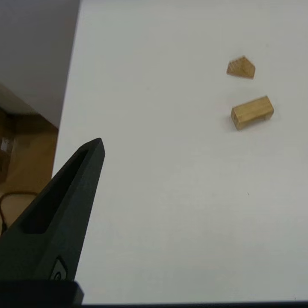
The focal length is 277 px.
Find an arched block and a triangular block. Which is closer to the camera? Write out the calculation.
Arched block: at (252, 113), depth ≈ 42.9 cm
Triangular block: at (241, 68), depth ≈ 47.3 cm
Comparison: 42.9 < 47.3
Closer: arched block
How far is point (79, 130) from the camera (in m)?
0.464
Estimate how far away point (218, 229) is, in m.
0.406
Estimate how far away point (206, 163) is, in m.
0.438
